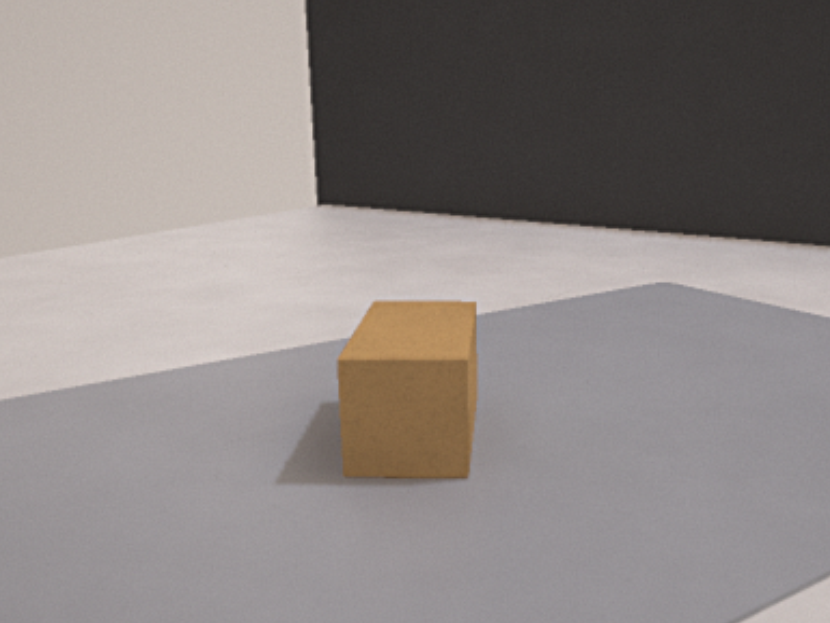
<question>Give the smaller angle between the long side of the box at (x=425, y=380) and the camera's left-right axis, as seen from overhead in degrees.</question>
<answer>84</answer>
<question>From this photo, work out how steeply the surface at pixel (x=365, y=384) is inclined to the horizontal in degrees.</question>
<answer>90</answer>
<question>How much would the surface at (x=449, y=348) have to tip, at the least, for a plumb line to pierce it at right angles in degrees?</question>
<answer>1</answer>
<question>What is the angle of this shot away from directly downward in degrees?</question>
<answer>76</answer>
